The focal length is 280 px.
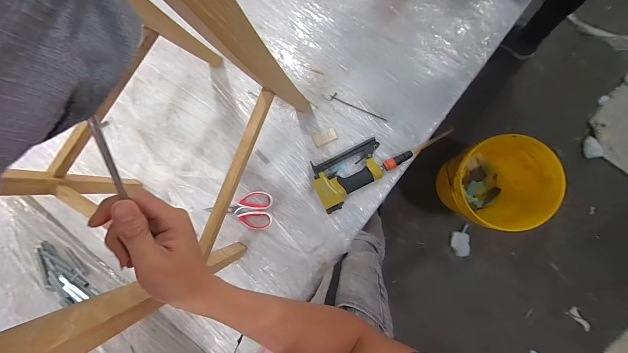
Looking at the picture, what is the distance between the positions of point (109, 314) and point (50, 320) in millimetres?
52

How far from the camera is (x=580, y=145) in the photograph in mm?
1282

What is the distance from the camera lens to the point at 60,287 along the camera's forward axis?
770 mm

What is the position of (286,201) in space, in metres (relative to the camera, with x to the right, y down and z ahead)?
(-0.075, 0.066, 0.745)

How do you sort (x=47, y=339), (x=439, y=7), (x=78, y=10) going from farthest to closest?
(x=439, y=7)
(x=47, y=339)
(x=78, y=10)

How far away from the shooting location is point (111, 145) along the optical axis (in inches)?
31.62

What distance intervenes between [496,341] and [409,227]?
0.60 meters

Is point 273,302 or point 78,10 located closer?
point 78,10

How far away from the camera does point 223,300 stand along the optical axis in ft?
0.94

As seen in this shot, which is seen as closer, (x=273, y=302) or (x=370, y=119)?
(x=273, y=302)

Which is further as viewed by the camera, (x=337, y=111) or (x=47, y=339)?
(x=337, y=111)

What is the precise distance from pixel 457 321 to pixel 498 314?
6.76 inches

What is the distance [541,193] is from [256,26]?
1.03 m

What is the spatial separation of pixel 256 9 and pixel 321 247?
670 millimetres

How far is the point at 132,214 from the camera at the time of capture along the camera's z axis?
23.9 centimetres

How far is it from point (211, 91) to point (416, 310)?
1280 mm

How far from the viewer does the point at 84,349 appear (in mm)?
293

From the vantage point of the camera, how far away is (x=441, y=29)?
712mm

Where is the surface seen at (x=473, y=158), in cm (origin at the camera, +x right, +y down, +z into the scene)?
(68.9, -7.6, 120.6)

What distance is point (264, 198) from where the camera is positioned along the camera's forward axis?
74.2cm

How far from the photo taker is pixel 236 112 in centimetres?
77.1

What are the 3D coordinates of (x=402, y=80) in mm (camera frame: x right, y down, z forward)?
(229, -249, 723)

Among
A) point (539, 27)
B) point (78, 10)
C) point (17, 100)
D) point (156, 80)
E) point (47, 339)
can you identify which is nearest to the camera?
point (17, 100)
